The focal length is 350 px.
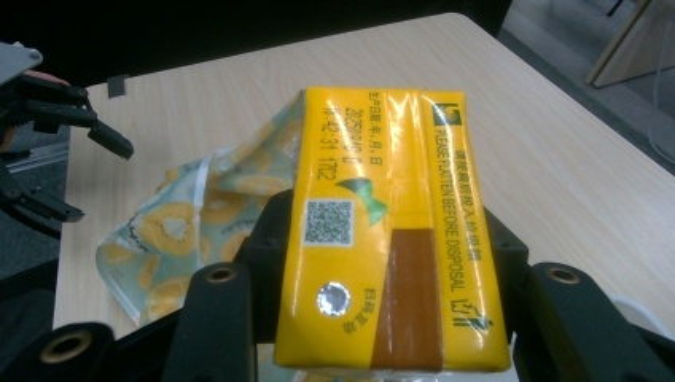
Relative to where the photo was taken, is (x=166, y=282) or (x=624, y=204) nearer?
(x=166, y=282)

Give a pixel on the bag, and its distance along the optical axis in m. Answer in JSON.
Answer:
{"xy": [174, 239], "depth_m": 0.247}

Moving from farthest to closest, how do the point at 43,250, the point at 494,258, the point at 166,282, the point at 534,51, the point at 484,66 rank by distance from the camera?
1. the point at 534,51
2. the point at 43,250
3. the point at 484,66
4. the point at 166,282
5. the point at 494,258

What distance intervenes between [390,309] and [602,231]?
0.367 meters

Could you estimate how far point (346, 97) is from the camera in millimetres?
89

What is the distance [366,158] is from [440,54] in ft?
1.634

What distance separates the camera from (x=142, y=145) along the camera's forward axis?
395mm

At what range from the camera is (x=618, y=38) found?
4.500ft

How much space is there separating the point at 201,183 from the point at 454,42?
450mm

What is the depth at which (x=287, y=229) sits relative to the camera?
80 mm

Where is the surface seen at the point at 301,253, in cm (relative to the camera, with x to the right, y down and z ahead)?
(-0.7, 1.3, 7.2)

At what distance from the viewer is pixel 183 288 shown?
25.5 centimetres

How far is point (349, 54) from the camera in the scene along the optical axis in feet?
1.678

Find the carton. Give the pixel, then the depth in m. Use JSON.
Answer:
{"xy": [390, 239], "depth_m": 0.074}

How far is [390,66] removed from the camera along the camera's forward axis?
0.496 m

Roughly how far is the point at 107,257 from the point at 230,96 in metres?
0.253

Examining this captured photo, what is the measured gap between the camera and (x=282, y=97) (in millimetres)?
449

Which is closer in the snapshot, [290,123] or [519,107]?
[290,123]

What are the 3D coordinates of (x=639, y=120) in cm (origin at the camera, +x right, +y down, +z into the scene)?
(126.0, -29.5, 143.0)
